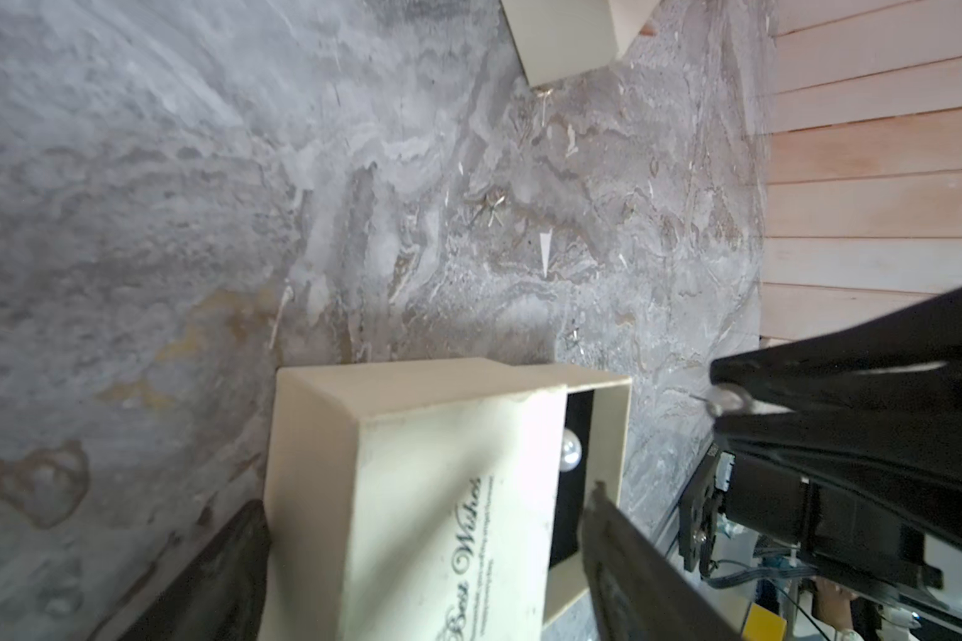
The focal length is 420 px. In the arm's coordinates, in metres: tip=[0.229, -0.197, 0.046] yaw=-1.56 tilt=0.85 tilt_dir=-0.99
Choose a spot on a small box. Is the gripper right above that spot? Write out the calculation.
Small box: pixel (413, 482)
Where the gripper would land: (425, 511)
Offset right in the image ≈ -0.009 m
Offset up in the image ≈ 0.012 m
Image right, in the arm's axes = (cos(yaw), sin(yaw)) = (cos(-1.56), sin(-1.56)) = (0.011, -1.000)
Image up, in the arm's axes = (-sin(yaw), cos(yaw)) = (1.000, 0.011)
Move = offset right × image right + offset up × image up = -0.009 × (0.011, -1.000) + 0.012 × (1.000, 0.011) = (0.012, 0.009) m
Goal = tip + move = (0.229, -0.197) + (0.012, 0.009) = (0.241, -0.188) m
Distance to move = √(0.012² + 0.009²) = 0.015 m
Lined up (within 0.02 m)? 0.015 < 0.02, so yes
